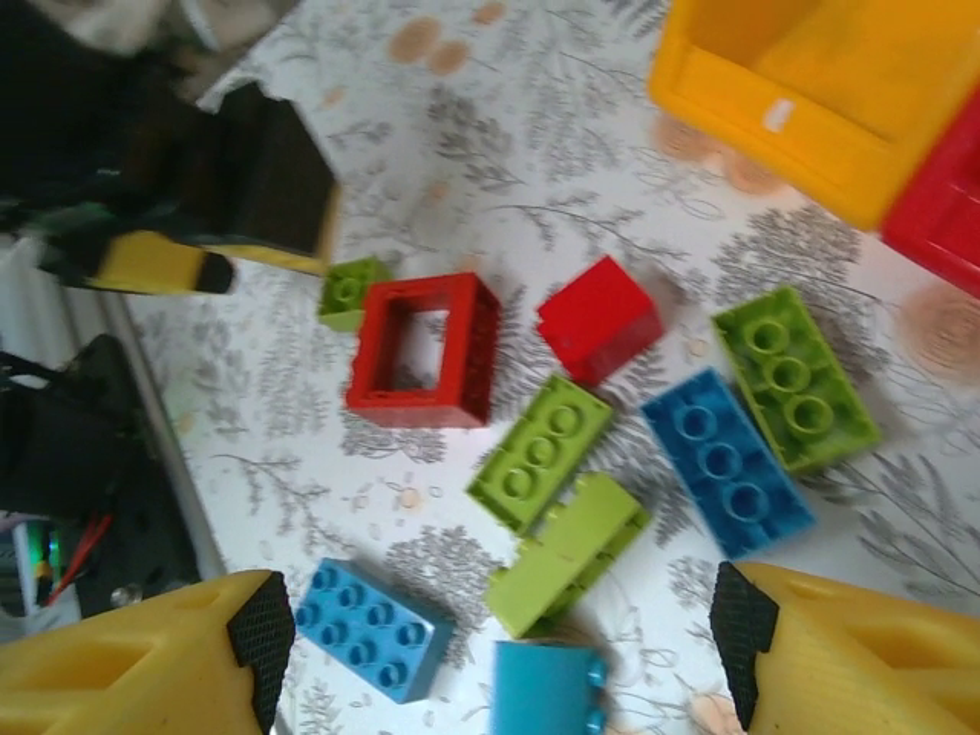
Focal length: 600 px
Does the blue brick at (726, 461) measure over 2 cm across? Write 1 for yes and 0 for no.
1

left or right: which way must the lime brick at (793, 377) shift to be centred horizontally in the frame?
Left.

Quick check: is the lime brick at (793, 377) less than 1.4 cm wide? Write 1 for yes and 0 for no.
0

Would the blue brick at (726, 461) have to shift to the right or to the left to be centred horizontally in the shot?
Left.

